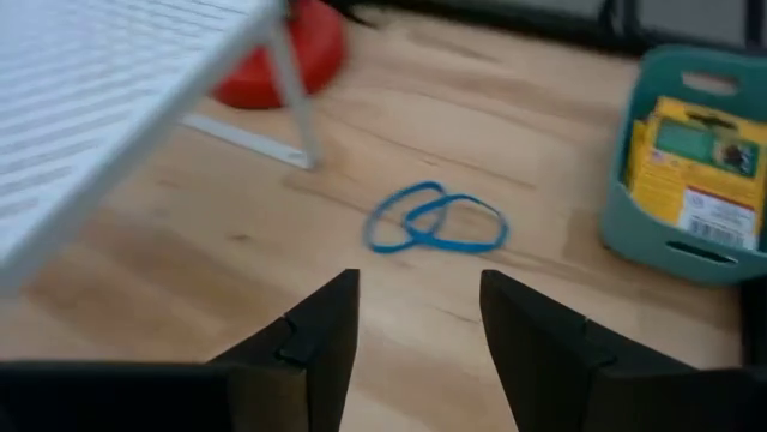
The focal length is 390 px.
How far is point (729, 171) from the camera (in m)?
0.25
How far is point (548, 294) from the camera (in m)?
0.25
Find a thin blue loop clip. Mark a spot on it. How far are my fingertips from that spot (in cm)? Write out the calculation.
Where the fingertips would meet: at (421, 284), depth: about 10.9 cm
Thin blue loop clip: at (422, 238), depth: about 28.0 cm
Forward = object depth - fingertip depth = 28.0 - 10.9 = 17.1 cm
Right of the fingertips: about 1.7 cm
Down from the fingertips: about -0.4 cm
Distance = sqrt(forward^2 + right^2 + down^2) = sqrt(17.1^2 + 1.7^2 + (-0.4)^2) = 17.2 cm
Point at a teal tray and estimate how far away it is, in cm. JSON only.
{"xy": [651, 241], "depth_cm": 22.8}
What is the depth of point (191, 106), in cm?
17.9
